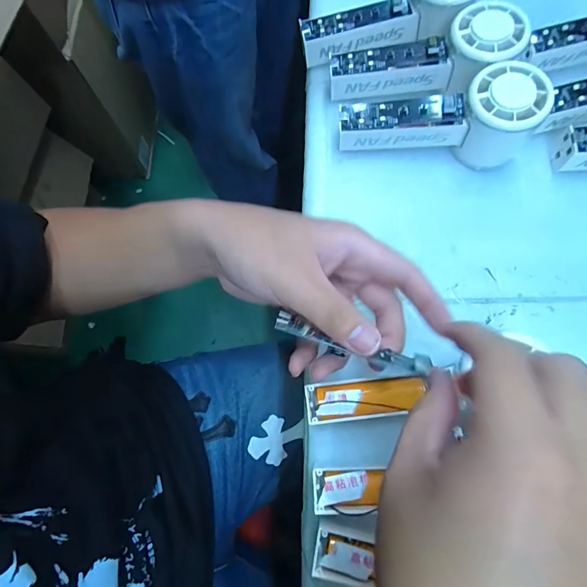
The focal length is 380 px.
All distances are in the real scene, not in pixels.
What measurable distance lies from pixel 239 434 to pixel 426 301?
29.4 centimetres

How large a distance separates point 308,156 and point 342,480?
0.851 ft

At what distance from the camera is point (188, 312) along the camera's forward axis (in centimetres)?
108.8

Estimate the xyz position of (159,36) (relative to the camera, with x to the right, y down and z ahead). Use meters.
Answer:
(-0.140, -0.269, 0.395)

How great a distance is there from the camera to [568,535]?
101 mm

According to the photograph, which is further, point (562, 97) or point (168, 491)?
point (168, 491)

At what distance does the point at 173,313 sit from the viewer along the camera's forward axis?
3.588ft

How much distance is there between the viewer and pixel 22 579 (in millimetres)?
230

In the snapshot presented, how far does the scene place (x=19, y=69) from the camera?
2.214 ft

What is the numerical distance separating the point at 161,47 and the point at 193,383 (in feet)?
1.241

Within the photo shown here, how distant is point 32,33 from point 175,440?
69.3cm

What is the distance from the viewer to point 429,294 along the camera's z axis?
0.212 meters

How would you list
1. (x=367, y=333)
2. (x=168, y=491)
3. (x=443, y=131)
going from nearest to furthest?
(x=367, y=333) < (x=443, y=131) < (x=168, y=491)

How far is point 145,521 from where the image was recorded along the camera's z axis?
1.153 ft

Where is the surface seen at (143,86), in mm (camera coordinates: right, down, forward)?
(-390, -536, 980)

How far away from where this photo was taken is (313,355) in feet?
0.747

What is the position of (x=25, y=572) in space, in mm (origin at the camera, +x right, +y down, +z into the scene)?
(-164, 171, 232)

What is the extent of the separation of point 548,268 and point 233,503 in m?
0.381

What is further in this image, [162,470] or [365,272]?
[162,470]

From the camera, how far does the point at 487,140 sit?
0.314 metres

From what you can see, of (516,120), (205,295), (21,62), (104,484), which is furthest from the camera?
(205,295)

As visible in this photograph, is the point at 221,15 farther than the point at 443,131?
Yes

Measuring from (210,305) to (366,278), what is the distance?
2.975 feet
